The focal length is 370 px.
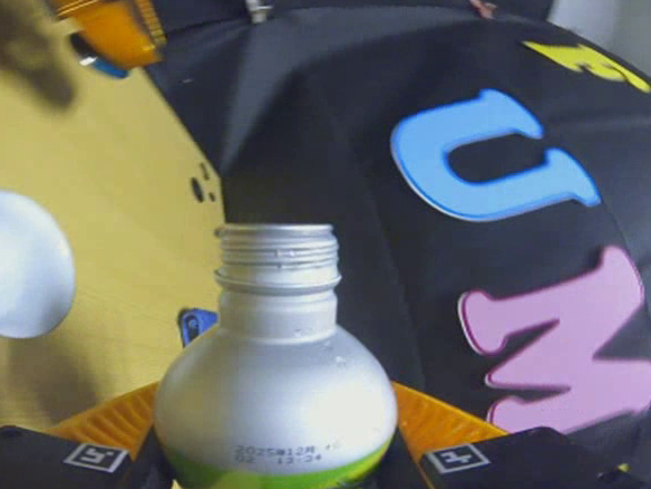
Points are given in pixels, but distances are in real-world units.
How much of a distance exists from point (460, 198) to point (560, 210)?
0.175 metres

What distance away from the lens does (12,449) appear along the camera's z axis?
0.168 ft

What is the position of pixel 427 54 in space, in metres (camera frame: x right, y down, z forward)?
(0.238, -0.469, 0.682)

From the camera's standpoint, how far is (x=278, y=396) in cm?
7.8

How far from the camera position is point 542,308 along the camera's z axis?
1.458 feet

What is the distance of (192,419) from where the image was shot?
0.249ft

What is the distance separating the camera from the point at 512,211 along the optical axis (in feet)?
1.767

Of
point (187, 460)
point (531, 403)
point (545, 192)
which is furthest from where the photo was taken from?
point (545, 192)

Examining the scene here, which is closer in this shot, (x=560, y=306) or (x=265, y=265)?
(x=265, y=265)

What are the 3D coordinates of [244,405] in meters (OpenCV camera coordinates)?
(-0.018, 0.042, 0.076)

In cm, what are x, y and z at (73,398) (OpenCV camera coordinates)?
(-13.0, 9.0, 14.2)

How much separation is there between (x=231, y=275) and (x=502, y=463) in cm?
8.9

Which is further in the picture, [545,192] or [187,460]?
[545,192]

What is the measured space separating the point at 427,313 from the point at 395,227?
0.176 m

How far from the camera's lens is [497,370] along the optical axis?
16.88 inches

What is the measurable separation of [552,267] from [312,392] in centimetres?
51.6

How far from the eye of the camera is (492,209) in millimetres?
555

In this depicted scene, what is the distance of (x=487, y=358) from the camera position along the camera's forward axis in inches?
17.43

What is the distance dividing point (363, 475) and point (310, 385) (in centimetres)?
3.8

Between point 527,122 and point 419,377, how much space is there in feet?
1.868

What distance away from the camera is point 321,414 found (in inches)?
3.07

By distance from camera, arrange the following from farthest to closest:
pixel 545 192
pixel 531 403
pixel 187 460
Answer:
pixel 545 192, pixel 531 403, pixel 187 460
